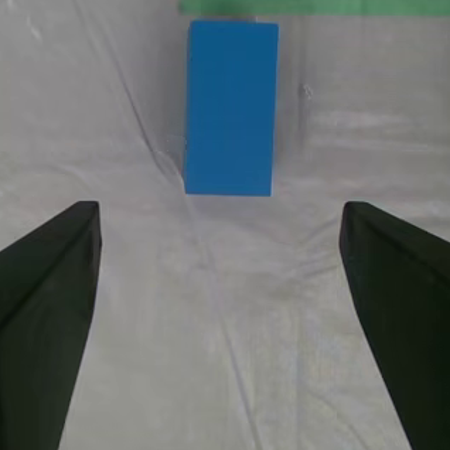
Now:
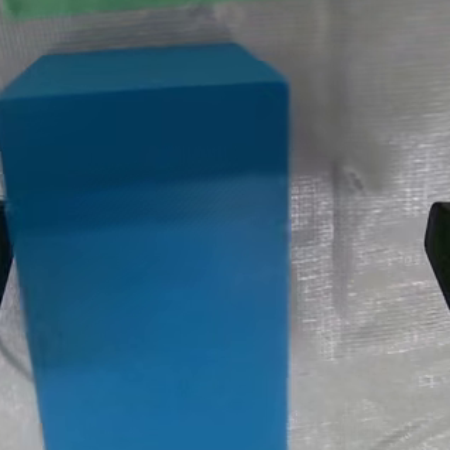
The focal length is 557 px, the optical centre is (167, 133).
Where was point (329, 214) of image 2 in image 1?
[297, 104]
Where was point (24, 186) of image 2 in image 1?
[196, 49]
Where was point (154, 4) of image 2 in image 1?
[233, 13]
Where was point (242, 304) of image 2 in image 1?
[260, 99]
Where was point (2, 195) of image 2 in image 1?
[164, 83]
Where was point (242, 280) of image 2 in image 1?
[260, 90]
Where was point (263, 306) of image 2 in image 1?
[267, 101]
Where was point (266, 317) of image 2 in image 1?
[267, 105]
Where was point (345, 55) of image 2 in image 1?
[305, 39]
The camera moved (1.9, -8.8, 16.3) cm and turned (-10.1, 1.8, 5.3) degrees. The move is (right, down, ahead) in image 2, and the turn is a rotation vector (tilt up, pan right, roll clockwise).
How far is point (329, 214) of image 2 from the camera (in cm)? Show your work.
Match in image 1: (297, 104)
Lens distortion: small
Without the rotation = (297, 104) rotated by (10.1, -1.8, -5.3) degrees = (274, -7)
Disparity in y = -7 − 214 = -221 px
Pixels from centre = -7 − 133 = -140 px
Depth = (focal length × move down − pixels from centre × move ahead) ÷ disparity = (557 × (-8.8) − (-140) × 16.3) ÷ (-221) = (-4901.6 − (-2282)) ÷ (-221) = -2619.6 ÷ (-221) = 11.9 cm
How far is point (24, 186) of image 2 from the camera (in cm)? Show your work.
Match in image 1: (196, 49)
Lens distortion: small
Without the rotation = (196, 49) rotated by (10.1, -1.8, -5.3) degrees = (166, -57)
Disparity in y = -57 − 186 = -243 px
Pixels from centre = -57 − 133 = -190 px
Depth = (focal length × move down − pixels from centre × move ahead) ÷ disparity = (557 × (-8.8) − (-190) × 16.3) ÷ (-243) = (-4901.6 − (-3097)) ÷ (-243) = -1804.6 ÷ (-243) = 7.4 cm
